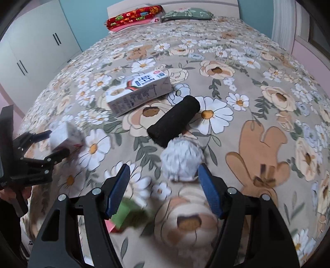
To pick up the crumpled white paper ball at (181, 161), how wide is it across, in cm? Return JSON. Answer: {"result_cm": 4.6}
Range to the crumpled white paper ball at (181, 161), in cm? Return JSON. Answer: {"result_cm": 11.8}
